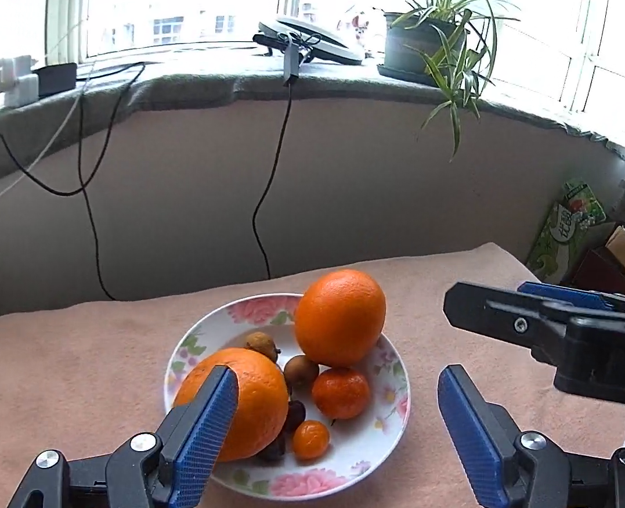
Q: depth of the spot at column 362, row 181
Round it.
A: Approx. 51cm.
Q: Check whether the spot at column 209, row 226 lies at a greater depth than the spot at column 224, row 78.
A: Yes.
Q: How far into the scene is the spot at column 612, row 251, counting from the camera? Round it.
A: Approx. 58cm.
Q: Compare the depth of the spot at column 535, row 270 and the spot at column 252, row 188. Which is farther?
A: The spot at column 535, row 270.
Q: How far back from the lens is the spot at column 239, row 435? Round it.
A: Approx. 17cm.
